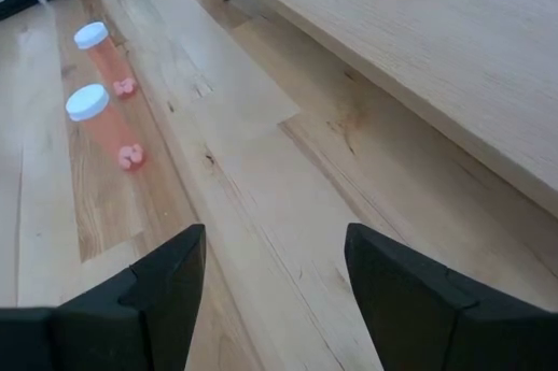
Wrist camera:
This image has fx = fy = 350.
With x growing to the right, is centre_x minus the white cap at (86,102)'s x less than zero? Answer in JSON. -> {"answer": "no"}
If this photo were rotated a quarter turn anticlockwise, which part would the pinkish bottle at (92,38) end up in, bottom or top? Answer in JSON. -> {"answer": "bottom"}
